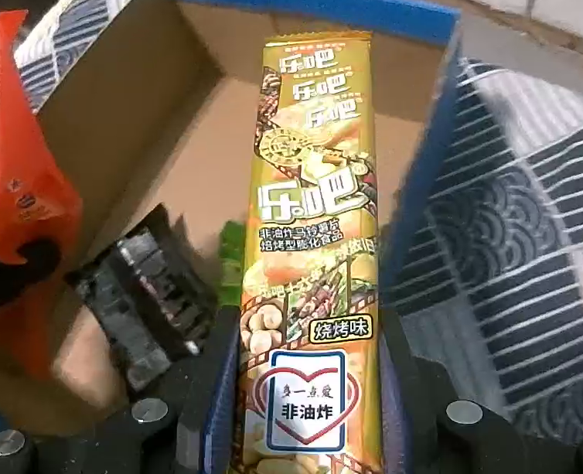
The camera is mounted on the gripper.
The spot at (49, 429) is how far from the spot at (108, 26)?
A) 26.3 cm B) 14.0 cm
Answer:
A
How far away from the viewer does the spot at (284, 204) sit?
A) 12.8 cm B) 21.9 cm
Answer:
A
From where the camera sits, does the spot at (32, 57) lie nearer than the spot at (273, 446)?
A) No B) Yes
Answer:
A
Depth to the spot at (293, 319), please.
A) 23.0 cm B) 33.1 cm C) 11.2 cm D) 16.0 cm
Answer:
C
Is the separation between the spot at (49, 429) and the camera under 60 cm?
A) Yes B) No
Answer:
A
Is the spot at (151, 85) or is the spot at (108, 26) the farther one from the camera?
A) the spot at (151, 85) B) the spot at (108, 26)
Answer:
A
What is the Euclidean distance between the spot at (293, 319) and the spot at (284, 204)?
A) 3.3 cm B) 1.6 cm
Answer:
A
